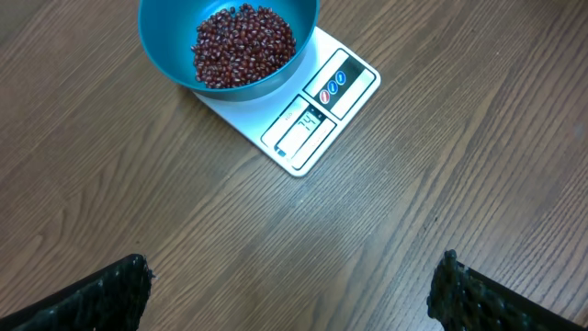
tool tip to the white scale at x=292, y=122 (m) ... 0.246
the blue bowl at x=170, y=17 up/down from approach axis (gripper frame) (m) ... up by 0.075
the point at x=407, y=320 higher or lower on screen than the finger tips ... lower
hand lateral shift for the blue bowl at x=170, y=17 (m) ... left by 0.129
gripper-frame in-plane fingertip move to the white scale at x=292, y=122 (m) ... left by 0.003, down by 0.029
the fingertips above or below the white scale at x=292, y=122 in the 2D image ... below
